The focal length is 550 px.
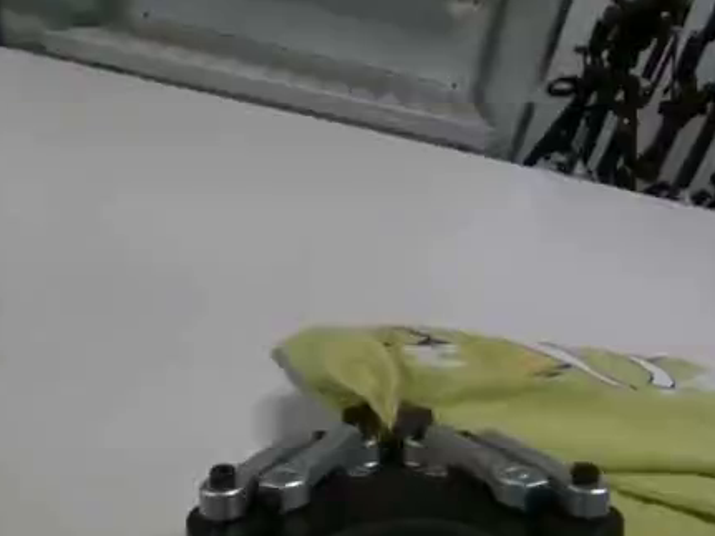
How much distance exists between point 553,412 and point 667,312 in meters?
0.20

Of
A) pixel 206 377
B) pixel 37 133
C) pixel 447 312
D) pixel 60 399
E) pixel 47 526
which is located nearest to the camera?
pixel 47 526

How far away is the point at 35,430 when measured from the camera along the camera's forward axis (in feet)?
0.63

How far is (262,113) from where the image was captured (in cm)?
62.1

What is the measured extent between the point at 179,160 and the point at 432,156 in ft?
0.93

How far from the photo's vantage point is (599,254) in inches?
18.44

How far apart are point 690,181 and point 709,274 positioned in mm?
1006

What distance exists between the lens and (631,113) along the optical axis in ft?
3.60

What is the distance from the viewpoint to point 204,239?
343 millimetres

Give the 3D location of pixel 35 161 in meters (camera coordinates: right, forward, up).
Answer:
(-0.229, 0.387, 0.075)

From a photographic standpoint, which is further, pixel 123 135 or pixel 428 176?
pixel 428 176

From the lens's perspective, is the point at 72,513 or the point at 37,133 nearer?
the point at 72,513

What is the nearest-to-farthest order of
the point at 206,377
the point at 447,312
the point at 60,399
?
1. the point at 60,399
2. the point at 206,377
3. the point at 447,312

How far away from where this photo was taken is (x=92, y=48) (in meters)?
1.05

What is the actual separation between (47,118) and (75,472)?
1.264ft

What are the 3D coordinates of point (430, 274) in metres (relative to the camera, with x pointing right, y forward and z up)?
(0.049, 0.370, -0.005)

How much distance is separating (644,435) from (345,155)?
387mm

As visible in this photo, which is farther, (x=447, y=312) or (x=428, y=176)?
(x=428, y=176)

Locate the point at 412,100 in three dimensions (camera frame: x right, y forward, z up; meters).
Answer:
(0.119, 1.204, 0.365)

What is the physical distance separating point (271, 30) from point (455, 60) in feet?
1.52

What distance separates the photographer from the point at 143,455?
19.4cm

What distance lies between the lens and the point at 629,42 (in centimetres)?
114.1

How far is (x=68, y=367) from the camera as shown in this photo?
0.22 meters
